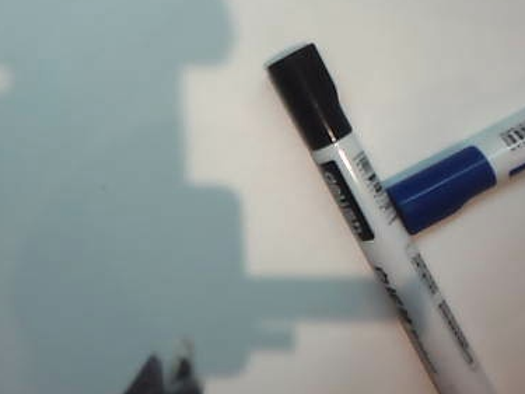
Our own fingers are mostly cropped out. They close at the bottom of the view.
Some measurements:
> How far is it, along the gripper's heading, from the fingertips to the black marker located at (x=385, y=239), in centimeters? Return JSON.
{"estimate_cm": 9.1}
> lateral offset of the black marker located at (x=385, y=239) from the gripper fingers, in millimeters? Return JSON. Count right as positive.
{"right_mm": 57}
